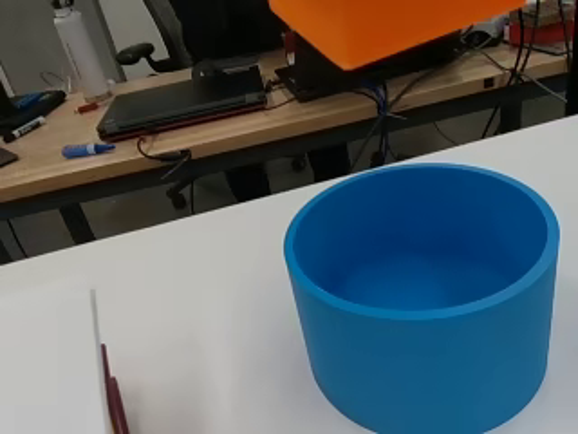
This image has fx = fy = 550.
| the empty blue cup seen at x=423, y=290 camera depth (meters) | 0.43 |
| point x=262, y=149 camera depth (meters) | 1.08 |
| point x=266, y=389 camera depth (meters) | 0.39 |
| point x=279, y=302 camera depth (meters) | 0.46 |
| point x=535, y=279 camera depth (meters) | 0.29 |
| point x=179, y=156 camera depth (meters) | 1.06 |
